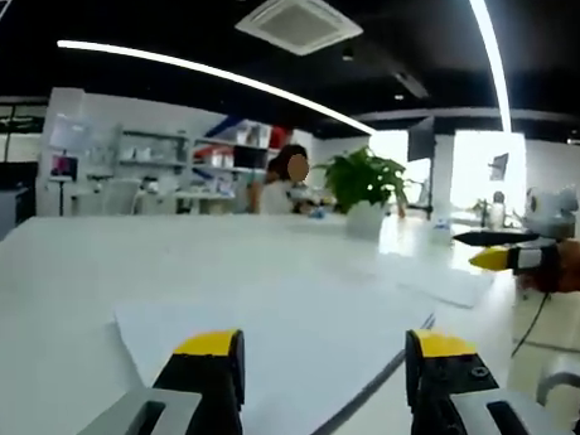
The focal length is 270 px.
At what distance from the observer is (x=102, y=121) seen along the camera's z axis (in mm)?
3879

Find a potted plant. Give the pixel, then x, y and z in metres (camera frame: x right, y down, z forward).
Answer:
[363,193], at (0.258, -0.085, 0.913)

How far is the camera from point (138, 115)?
433.0cm

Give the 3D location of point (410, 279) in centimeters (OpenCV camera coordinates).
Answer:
(22.6, 11.8, 45.9)

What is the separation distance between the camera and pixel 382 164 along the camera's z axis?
877 millimetres

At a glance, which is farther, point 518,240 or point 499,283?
point 499,283

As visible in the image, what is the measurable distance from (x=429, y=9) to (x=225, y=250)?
112.14 inches

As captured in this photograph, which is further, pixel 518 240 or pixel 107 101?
pixel 107 101

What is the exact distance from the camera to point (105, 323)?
0.700ft

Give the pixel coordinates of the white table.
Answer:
(58, 279)

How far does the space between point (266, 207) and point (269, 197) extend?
0.068 meters

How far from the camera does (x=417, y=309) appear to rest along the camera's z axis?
28.4 centimetres

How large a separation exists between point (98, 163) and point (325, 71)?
4341 millimetres

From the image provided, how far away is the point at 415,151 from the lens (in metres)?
2.212

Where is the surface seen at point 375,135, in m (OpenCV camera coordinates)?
(1.967, -1.945, 5.855)

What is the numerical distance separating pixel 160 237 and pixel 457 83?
4417mm

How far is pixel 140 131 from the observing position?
4.407 metres

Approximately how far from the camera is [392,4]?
6.052 ft

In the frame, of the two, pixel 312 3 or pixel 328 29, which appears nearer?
pixel 312 3
